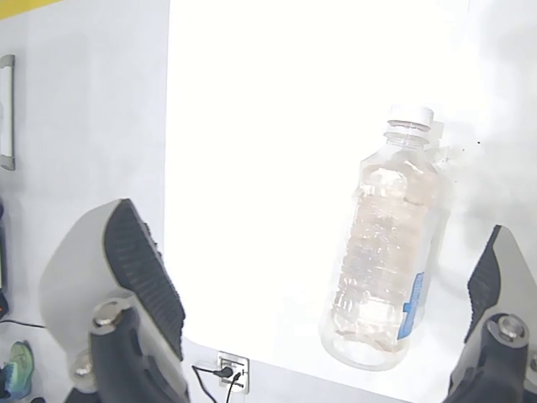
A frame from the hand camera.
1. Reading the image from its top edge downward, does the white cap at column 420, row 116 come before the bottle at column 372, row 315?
Yes.
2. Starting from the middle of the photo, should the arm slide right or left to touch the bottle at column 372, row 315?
Right.
